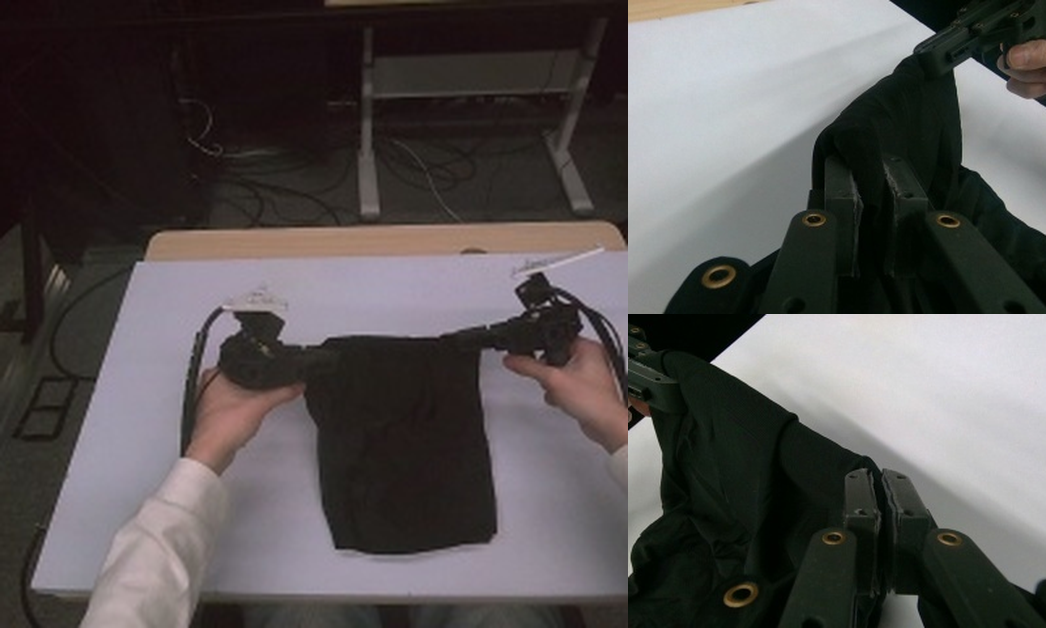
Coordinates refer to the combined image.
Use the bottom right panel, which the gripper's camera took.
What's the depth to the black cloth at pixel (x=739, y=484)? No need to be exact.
18 cm.
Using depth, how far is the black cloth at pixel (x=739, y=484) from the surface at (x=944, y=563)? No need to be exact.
14 cm or so.
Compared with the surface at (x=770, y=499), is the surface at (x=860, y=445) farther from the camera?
yes
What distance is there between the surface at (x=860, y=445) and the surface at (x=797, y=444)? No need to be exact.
About 10 cm, straight-line.
